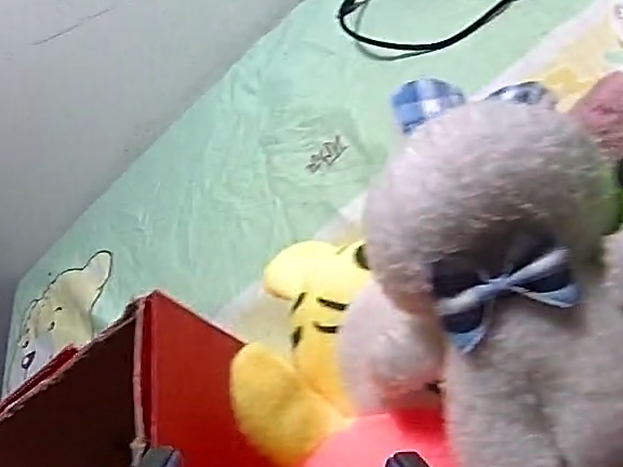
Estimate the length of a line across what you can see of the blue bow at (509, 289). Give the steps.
True size ≈ 3.9 cm
Opposite edges: (437, 312), (573, 270)
Apparent size = √((573 - 437)² + (312 - 270)²) = 142 px
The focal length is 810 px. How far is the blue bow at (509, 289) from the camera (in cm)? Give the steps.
Depth = focal length × true size / apparent size = 810 × 3.9 / 142 = 22.2 cm
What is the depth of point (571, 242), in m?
0.208
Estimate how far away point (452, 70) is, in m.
0.449
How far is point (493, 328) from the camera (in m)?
0.215
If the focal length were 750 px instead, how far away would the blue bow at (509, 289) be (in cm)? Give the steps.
Depth = focal length × true size / apparent size = 750 × 3.9 / 142 = 20.6 cm
